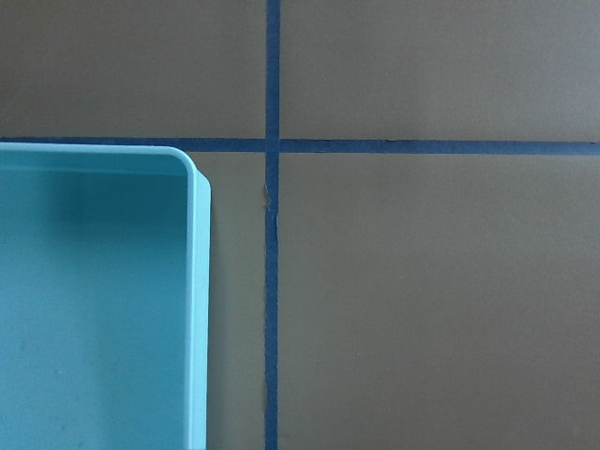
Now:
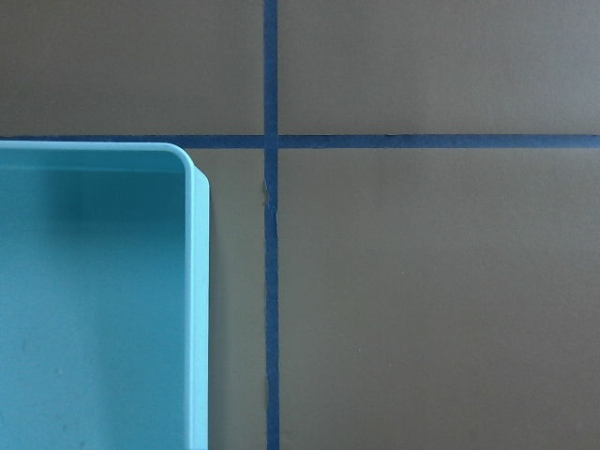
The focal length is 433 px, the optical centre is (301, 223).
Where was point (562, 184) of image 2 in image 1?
[560, 191]
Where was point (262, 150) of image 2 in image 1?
[263, 154]
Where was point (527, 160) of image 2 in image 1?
[526, 167]
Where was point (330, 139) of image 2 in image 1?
[331, 143]
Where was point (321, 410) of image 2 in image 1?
[319, 413]
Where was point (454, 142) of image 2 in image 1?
[454, 149]
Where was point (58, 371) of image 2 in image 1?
[57, 372]
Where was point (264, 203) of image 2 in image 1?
[265, 207]
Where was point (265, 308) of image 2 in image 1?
[265, 311]
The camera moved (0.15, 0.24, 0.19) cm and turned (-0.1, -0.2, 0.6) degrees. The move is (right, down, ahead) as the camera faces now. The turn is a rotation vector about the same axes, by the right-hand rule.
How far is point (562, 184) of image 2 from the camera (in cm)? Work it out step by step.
In image 1: (560, 191)
Lens distortion: small
With the camera's turn undone = (560, 191) rotated by (0.1, 0.2, -0.6) degrees = (562, 187)
Shift in y = 187 - 184 = 3 px, too small to triangulate
Depth: about 33.4 cm
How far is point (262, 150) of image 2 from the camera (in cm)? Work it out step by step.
In image 1: (263, 154)
Lens distortion: small
With the camera's turn undone = (263, 154) rotated by (0.1, 0.2, -0.6) degrees = (264, 154)
Shift in y = 154 - 150 = 4 px, too small to triangulate
Depth: about 32.6 cm
